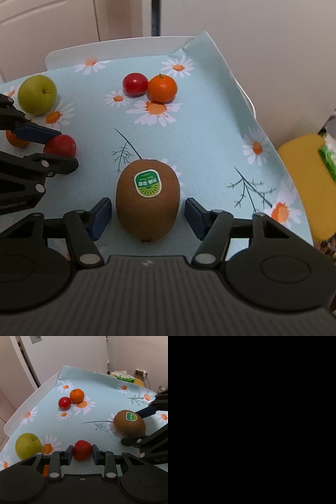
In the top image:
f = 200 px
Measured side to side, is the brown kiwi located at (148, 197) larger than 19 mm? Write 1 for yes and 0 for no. 1
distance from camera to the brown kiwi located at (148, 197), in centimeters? 11.8
